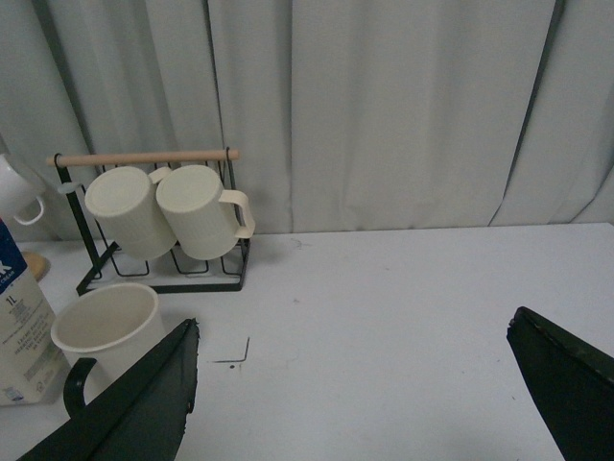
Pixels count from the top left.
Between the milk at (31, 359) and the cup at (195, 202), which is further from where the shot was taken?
The cup
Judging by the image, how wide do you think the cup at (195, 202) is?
About 8.7 cm
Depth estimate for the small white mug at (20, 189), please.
About 48.9 cm
